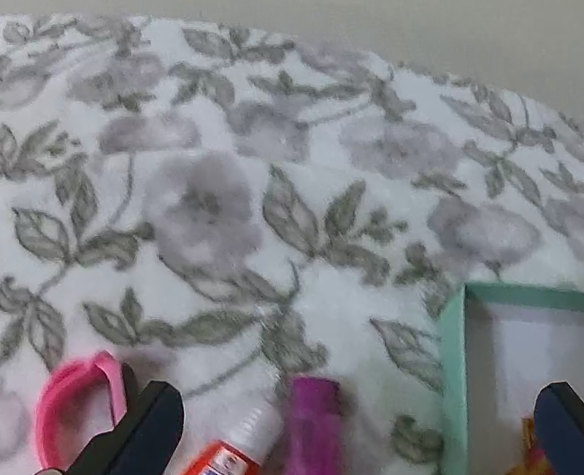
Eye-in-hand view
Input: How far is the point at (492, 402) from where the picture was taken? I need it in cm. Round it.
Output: 18 cm.
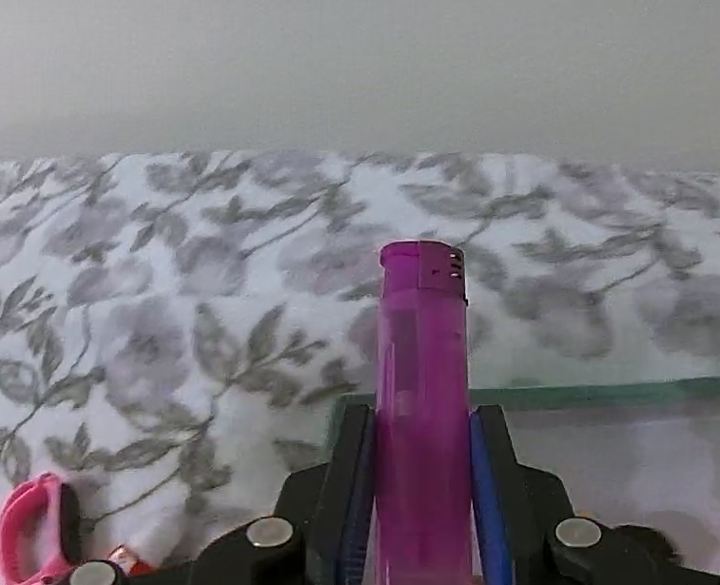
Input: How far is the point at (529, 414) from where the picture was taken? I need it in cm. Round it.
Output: 25 cm.
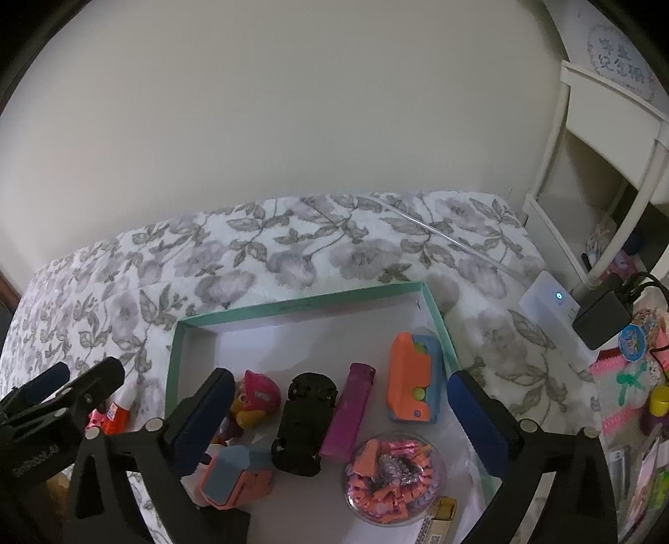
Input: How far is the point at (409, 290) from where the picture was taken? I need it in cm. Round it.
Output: 22 cm.
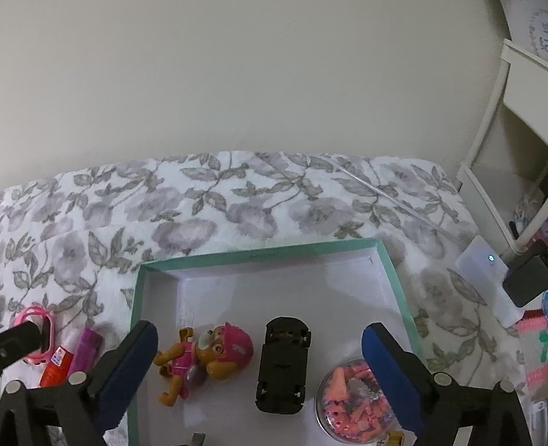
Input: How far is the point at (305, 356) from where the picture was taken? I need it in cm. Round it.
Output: 17 cm.
